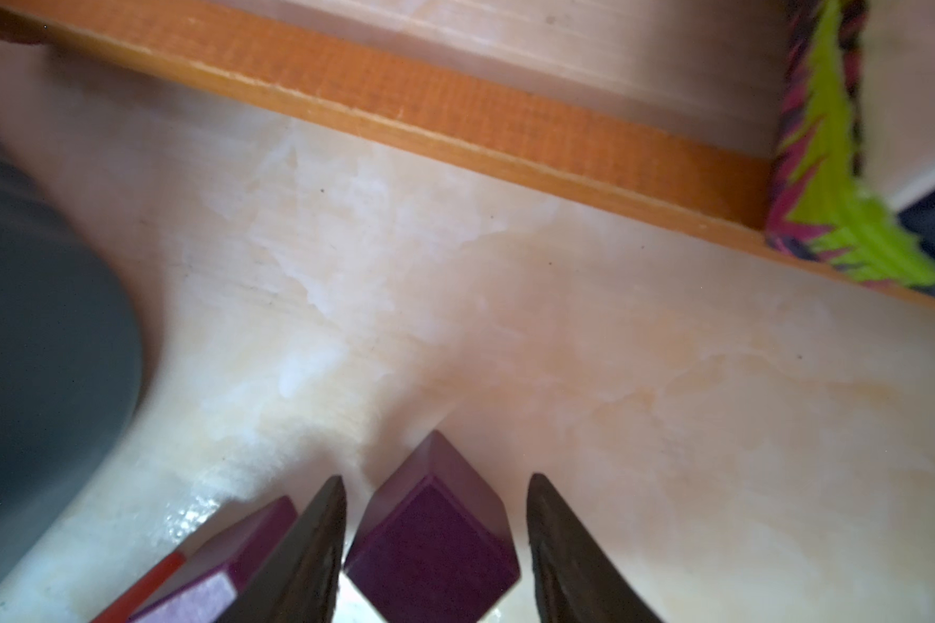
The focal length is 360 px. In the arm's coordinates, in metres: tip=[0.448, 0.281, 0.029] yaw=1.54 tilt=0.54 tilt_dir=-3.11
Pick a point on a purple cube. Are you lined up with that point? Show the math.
Purple cube: at (431, 562)
Where the gripper would land: (434, 497)
Error right in the image ≈ 0.000 m
Error up in the image ≈ -0.004 m
Image right, in the arm's axes = (cos(yaw), sin(yaw)) = (cos(1.54), sin(1.54)) = (0.031, 1.000)
Image up, in the arm's axes = (-sin(yaw), cos(yaw)) = (-1.000, 0.031)
Move = error right · image right + error up · image up = 0.000 · (0.031, 1.000) + (-0.004) · (-1.000, 0.031) = (0.004, 0.000) m
Goal = tip + move = (0.448, 0.281) + (0.004, 0.000) = (0.452, 0.281) m
Length of the move = √(0.004² + 0.000²) = 0.004 m
Lined up (within 0.02 m)? 0.004 < 0.02, so yes
